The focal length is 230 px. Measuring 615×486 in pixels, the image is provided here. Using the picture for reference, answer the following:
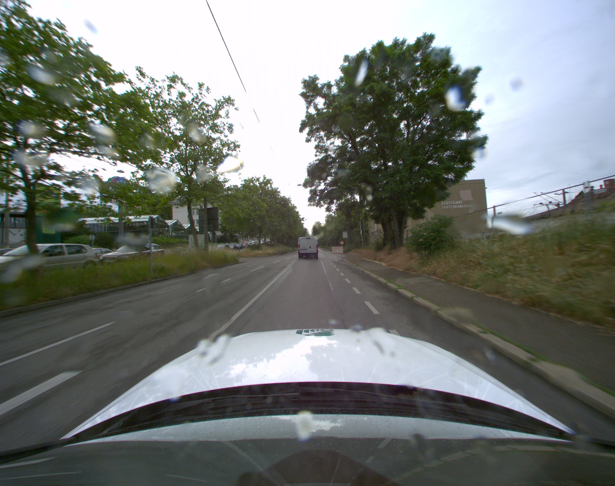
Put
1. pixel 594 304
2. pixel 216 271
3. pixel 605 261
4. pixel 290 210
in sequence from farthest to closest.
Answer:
1. pixel 290 210
2. pixel 216 271
3. pixel 605 261
4. pixel 594 304

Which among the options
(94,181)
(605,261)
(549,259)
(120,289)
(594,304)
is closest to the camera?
(594,304)

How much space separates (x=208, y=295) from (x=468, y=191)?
4139cm

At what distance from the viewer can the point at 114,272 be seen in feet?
30.7

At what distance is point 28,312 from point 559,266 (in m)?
13.2

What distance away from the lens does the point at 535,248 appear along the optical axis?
588 cm

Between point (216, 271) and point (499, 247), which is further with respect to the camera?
point (216, 271)

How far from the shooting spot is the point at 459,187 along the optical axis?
119ft

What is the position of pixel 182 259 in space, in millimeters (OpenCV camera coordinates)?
(-7882, 1091, 13991)

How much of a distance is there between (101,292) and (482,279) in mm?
12403

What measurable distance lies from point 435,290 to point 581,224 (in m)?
3.42

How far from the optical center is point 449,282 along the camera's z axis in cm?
724

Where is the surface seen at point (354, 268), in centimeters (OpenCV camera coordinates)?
(259, 156, 1385)

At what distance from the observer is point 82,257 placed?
10544mm

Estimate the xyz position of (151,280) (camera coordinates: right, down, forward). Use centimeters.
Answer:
(-749, 177, 1072)

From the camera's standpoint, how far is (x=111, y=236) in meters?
33.0

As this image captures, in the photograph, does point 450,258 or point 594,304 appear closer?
point 594,304

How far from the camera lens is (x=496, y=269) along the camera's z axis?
5812mm

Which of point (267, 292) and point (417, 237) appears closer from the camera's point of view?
point (267, 292)

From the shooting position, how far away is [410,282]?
7860 millimetres

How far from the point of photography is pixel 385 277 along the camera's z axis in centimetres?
902

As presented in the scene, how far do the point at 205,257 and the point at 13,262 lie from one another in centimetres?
984

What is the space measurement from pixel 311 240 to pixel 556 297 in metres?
19.1
